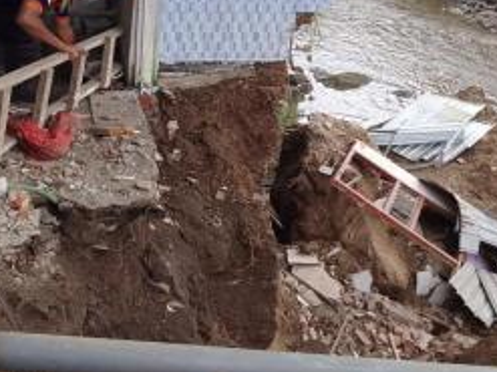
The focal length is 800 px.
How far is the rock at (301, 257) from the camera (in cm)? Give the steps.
Endpoints: (286, 257), (317, 257)
Actual size ≈ 28.3 cm
Apparent size = 317 - 286 = 31 px
Depth = focal length × actual size / apparent size = 800 × 28.3 / 31 = 730.3 cm
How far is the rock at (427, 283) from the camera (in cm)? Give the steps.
Endpoints: (427, 265), (427, 296)
Actual size ≈ 30.1 cm
Apparent size = 296 - 265 = 31 px
Depth = focal length × actual size / apparent size = 800 × 30.1 / 31 = 776.8 cm
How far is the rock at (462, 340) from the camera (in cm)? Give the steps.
Endpoints: (450, 337), (477, 342)
Actual size ≈ 23.7 cm
Apparent size = √((477 - 450)² + (342 - 337)²) = 27 px
Depth = focal length × actual size / apparent size = 800 × 23.7 / 27 = 702.2 cm
